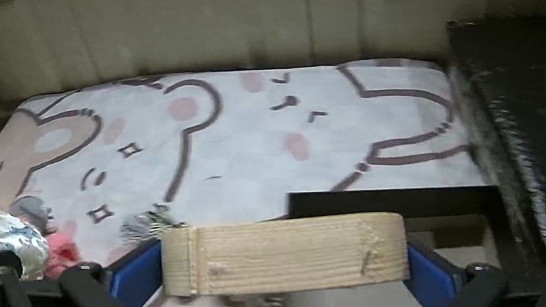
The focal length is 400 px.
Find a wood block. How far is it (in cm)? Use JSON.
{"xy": [286, 259], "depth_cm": 10.7}
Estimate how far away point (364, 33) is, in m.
0.54
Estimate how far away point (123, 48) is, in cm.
54.2
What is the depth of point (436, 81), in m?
0.53
